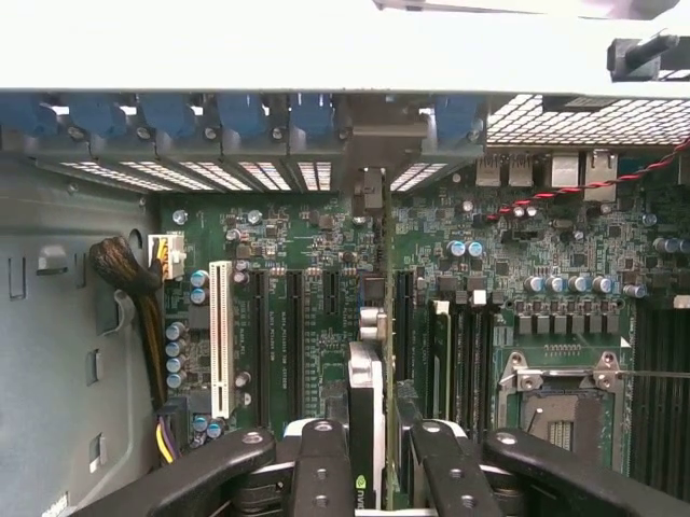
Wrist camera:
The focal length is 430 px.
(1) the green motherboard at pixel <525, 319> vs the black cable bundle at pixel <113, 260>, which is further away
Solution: green motherboard
